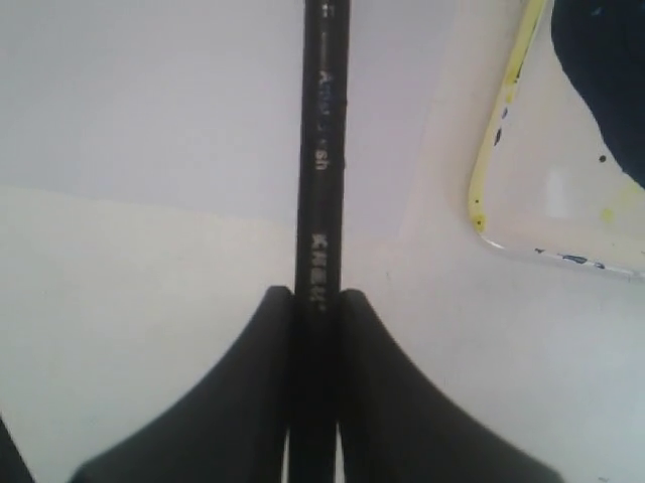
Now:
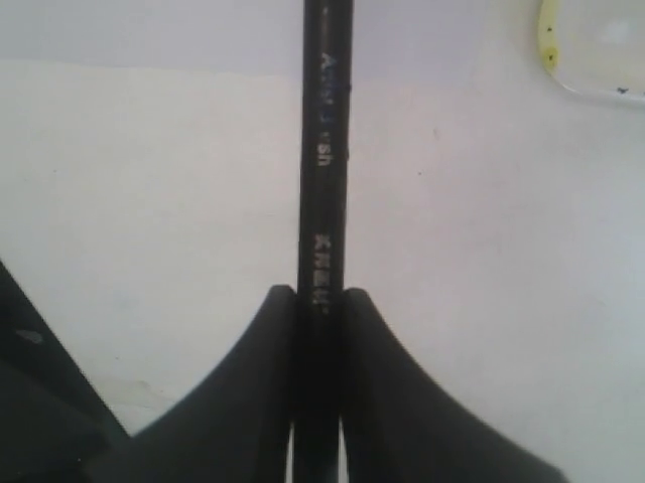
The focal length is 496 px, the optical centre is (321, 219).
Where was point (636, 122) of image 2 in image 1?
[554, 275]
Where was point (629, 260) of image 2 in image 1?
[561, 394]
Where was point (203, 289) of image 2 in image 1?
hidden
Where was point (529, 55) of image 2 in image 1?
[461, 219]
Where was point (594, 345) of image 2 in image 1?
hidden
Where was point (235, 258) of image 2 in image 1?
hidden
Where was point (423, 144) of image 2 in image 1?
[375, 286]
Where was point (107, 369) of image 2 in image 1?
out of view
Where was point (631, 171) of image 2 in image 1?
[554, 316]
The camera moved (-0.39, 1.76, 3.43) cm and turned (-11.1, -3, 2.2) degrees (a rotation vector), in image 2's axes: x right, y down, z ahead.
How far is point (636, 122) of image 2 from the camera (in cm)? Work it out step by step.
Match in image 1: (554, 275)
Lens distortion: small
Without the rotation = (554, 275) rotated by (11.1, 3, -2.2) degrees = (586, 169)
Shift in x = 586 - 636 = -50 px
Pixels from centre = 586 - 321 = 265 px
Depth = (focal length * move right - pixels from centre * move ahead) / shift = (496 * (-0.39) - 265 * 3.43) / (-50) = (-193.44 - 908.95) / (-50) = -1102.39 / (-50) = 22.0 cm
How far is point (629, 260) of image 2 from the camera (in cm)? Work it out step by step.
Match in image 1: (561, 394)
Lens distortion: small
Without the rotation = (561, 394) rotated by (11.1, 3, -2.2) degrees = (587, 285)
Shift in x = 587 - 629 = -42 px
Pixels from centre = 587 - 321 = 266 px
Depth = (focal length * move right - pixels from centre * move ahead) / shift = (496 * (-0.39) - 266 * 3.43) / (-42) = (-193.44 - 912.38) / (-42) = -1105.82 / (-42) = 26.3 cm
